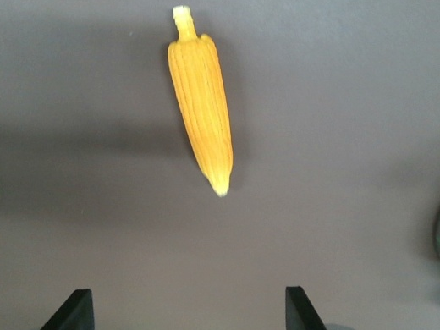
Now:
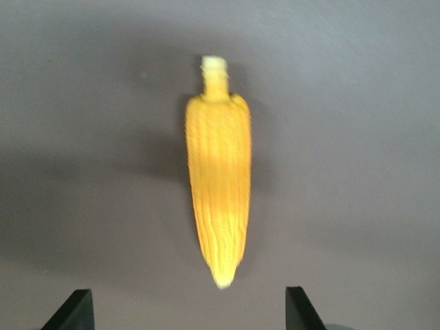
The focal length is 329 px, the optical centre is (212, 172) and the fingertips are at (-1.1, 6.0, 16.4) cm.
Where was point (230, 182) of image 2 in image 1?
[209, 102]
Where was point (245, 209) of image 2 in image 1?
[226, 124]
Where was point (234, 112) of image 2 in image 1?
[202, 46]
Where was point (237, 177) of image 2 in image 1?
[214, 98]
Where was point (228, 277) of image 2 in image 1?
[224, 185]
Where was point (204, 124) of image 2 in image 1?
[181, 60]
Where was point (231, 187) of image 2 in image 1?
[211, 107]
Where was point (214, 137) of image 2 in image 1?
[190, 68]
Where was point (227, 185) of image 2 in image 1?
[207, 106]
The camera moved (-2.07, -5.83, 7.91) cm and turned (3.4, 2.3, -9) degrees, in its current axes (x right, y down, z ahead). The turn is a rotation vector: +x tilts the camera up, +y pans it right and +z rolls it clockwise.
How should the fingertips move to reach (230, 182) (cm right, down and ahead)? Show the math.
Same point in image 1: (209, 102)
Lens distortion: small
With the camera's turn undone = (209, 102) rotated by (-3.4, -2.3, 9) degrees = (205, 121)
Parallax in y = 121 - 182 = -61 px
Pixels from centre = 121 - 172 = -51 px
Depth = (focal length * move down - pixels from centre * move ahead) / parallax = (329 * (-5.83) - (-51) * 7.91) / (-61) = (-1918.07 - (-403.41)) / (-61) = -1514.66 / (-61) = 24.8 cm
Right of the camera = (x - centre x) * depth / focal length = (230 - 212) * 24.8 / 329 = 1.4 cm
Down from the camera = (y - centre y) * depth / focal length = (182 - 172) * 24.8 / 329 = 0.8 cm
From the fingertips = (right, down, depth) - fingertips = (1.4, 0.8, 24.8) - (-1.1, 6.0, 16.4) = (2.5, -5.2, 8.4) cm
Would the fingertips close on that exact spot? no
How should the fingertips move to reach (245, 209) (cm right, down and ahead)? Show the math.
Same point in image 1: (226, 124)
Lens distortion: small
With the camera's turn undone = (226, 124) rotated by (-3.4, -2.3, 9) degrees = (219, 145)
Parallax in y = 145 - 209 = -64 px
Pixels from centre = 145 - 172 = -27 px
Depth = (focal length * move down - pixels from centre * move ahead) / parallax = (329 * (-5.83) - (-27) * 7.91) / (-64) = (-1918.07 - (-213.57)) / (-64) = -1704.5 / (-64) = 26.6 cm
Right of the camera = (x - centre x) * depth / focal length = (245 - 212) * 26.6 / 329 = 2.7 cm
Down from the camera = (y - centre y) * depth / focal length = (209 - 172) * 26.6 / 329 = 3.0 cm
From the fingertips = (right, down, depth) - fingertips = (2.7, 3.0, 26.6) - (-1.1, 6.0, 16.4) = (3.8, -3.0, 10.2) cm
Would the fingertips close on that exact spot? no
